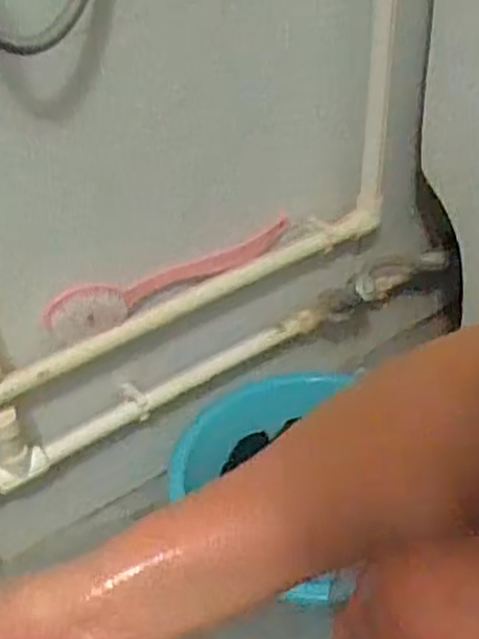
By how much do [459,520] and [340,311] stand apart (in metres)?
0.669

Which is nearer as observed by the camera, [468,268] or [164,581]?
[164,581]

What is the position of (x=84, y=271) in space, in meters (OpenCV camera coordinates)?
(-0.193, -0.059, 0.965)

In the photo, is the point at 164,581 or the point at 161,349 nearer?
the point at 164,581

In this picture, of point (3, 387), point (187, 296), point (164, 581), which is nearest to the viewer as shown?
point (164, 581)

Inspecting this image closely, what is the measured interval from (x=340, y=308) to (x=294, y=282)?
0.087 m

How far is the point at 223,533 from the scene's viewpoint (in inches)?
14.40

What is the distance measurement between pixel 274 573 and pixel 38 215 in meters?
0.595

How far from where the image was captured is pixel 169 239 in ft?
3.240

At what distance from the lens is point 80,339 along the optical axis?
0.839m

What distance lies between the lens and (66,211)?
0.867 m

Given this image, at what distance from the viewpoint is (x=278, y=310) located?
101.5 cm

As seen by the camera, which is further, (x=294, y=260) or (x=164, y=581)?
(x=294, y=260)

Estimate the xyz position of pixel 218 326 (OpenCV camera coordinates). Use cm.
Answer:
(-2.7, 0.9, 97.0)

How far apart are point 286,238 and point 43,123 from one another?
1.137 feet

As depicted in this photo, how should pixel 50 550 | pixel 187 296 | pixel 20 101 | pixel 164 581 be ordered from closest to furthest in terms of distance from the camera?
1. pixel 164 581
2. pixel 20 101
3. pixel 187 296
4. pixel 50 550

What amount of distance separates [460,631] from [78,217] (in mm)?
626

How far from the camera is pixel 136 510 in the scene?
1.035m

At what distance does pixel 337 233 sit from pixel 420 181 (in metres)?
0.122

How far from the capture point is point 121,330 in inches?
33.63

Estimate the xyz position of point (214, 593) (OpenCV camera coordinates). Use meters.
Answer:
(-0.012, 0.129, 0.362)

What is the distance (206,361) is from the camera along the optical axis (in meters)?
0.978

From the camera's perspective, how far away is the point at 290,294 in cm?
101.0
